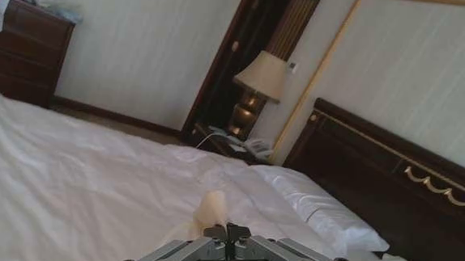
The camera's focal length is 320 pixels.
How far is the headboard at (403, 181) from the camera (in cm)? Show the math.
Actual span ≈ 51.1 cm
Opposite edges: (373, 227), (425, 149)
Span in pixels = sqrt((425 - 373)^2 + (227 - 149)^2) = 94 px
Depth = focal length * actual span / span in pixels = 320 * 51.1 / 94 = 174.0 cm
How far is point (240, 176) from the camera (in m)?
1.688
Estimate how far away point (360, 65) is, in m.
2.189
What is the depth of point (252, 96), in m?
2.671
